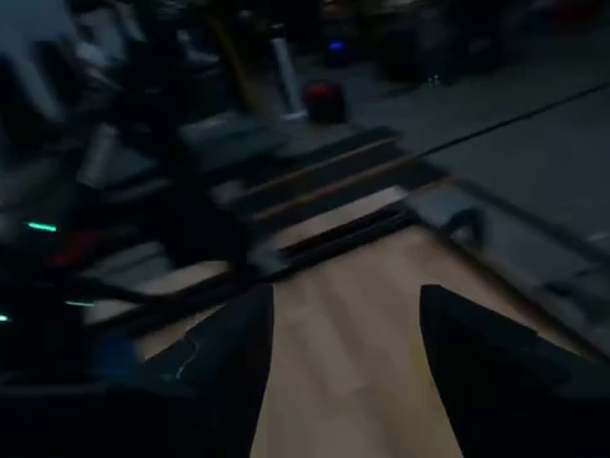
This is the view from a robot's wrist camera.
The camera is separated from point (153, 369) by 6.3 cm.
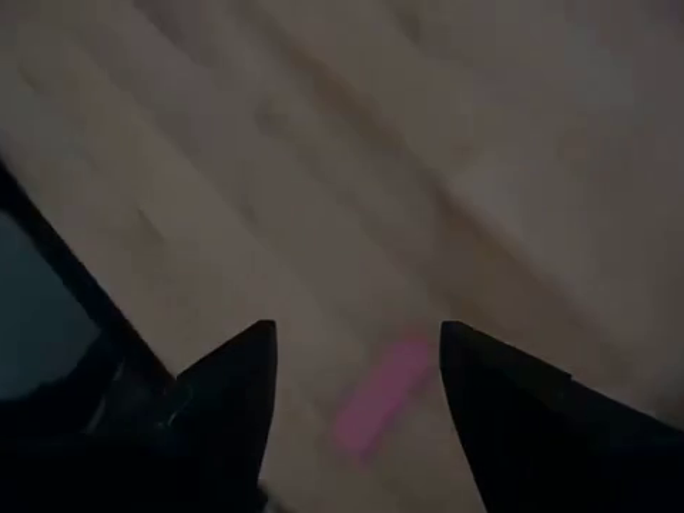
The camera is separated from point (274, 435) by 27.8 cm.
